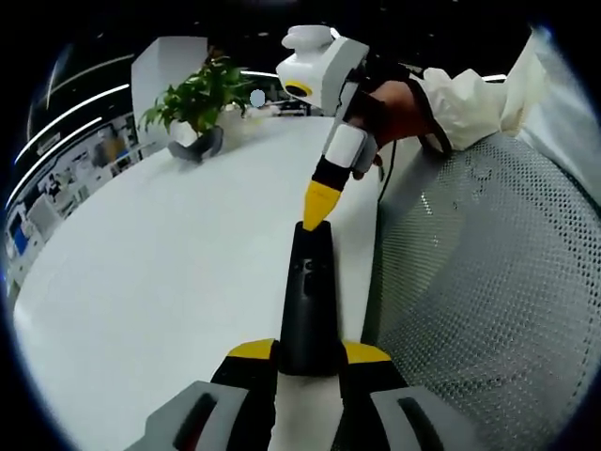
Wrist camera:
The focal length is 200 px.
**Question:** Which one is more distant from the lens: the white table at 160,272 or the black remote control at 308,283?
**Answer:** The white table

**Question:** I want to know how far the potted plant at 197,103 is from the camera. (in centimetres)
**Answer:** Roughly 40.7 cm

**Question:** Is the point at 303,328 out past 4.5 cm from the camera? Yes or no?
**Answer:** Yes

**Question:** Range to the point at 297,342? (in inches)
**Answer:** Roughly 4.2 in

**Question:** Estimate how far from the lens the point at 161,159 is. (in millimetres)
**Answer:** Roughly 606 mm

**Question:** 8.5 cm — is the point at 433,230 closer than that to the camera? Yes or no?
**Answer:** No

